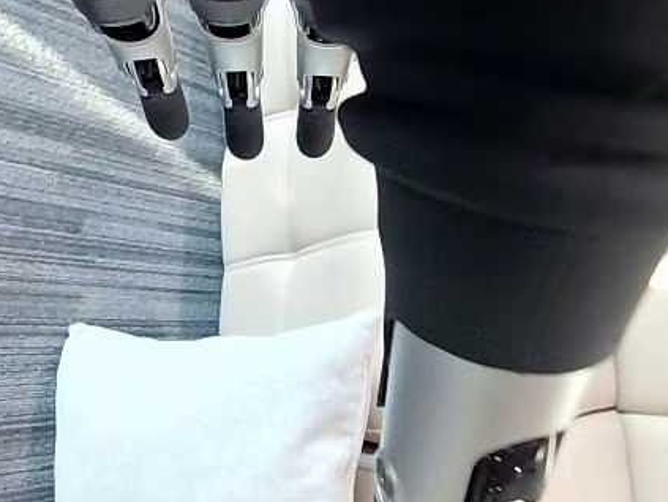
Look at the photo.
distance from point [334, 472] to point [35, 318]? Measure in cm. Tell me briefly. Around 37.0 cm.
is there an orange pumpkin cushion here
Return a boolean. false
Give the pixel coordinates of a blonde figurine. I'd need a view that shows the blonde figurine, and this one doesn't.
Which is further off, point [165, 112] or the white cushion @ [204, 463]? Answer in a sentence. The white cushion @ [204, 463] is the more distant one.
Depth to point [2, 490], please. Measure in cm. Answer in a sentence. The camera is 50.0 cm from point [2, 490].
